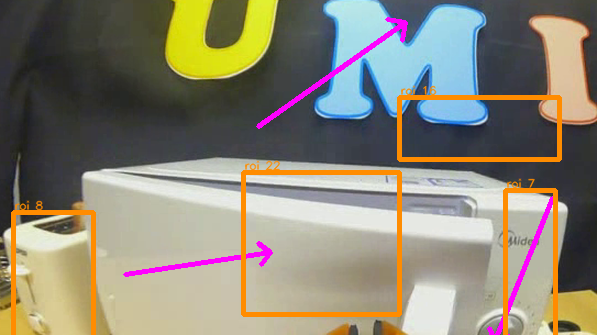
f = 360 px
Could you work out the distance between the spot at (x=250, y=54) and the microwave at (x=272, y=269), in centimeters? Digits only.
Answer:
67
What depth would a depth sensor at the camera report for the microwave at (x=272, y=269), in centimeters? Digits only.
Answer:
17
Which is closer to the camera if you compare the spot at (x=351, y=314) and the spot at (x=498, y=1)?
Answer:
spot at (x=351, y=314)
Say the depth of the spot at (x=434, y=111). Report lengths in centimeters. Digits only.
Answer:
66
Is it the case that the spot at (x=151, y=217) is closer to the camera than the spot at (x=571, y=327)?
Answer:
Yes.
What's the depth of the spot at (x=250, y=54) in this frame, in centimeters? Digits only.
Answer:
74
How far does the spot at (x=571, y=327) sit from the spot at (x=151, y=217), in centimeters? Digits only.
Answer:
53
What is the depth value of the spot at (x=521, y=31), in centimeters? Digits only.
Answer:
63
